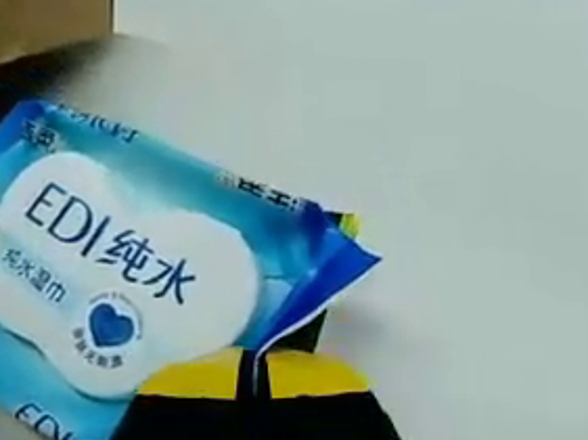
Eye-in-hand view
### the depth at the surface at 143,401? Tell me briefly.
3.2 inches.

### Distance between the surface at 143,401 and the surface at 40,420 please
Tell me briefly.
Around 2.7 inches, point to point.

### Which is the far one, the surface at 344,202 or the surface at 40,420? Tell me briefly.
The surface at 344,202 is further.

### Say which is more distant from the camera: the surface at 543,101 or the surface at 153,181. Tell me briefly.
The surface at 543,101 is more distant.

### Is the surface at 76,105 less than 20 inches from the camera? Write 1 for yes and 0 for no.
1

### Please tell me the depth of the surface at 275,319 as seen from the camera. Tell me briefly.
5.2 inches.

